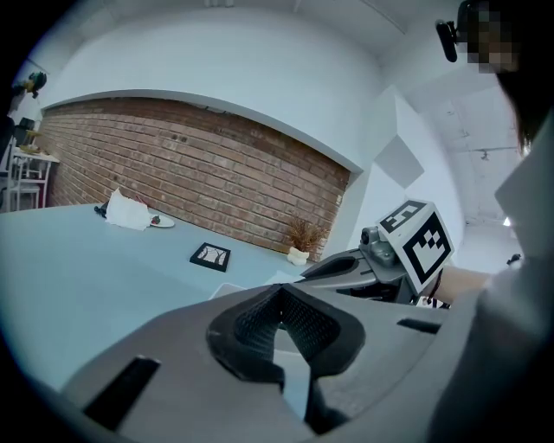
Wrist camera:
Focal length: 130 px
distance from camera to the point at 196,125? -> Its depth is about 0.59 m.
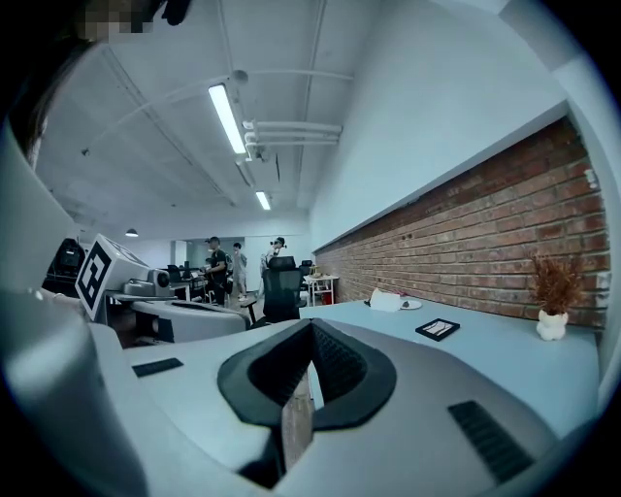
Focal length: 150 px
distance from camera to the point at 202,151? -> Its depth is about 2.19 m.
